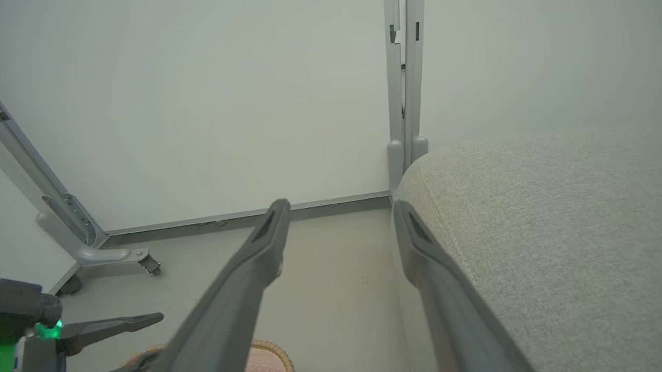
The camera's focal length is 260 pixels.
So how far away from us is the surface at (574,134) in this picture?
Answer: Approximately 337 millimetres
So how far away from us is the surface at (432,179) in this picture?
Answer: Approximately 351 millimetres
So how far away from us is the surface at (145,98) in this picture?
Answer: Approximately 608 millimetres
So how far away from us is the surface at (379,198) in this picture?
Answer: Approximately 861 millimetres
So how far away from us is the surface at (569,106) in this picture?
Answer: Approximately 637 millimetres
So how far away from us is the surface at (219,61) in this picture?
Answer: Approximately 572 millimetres
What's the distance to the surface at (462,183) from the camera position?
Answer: Approximately 312 millimetres
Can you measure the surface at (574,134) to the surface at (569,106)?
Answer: Approximately 433 millimetres
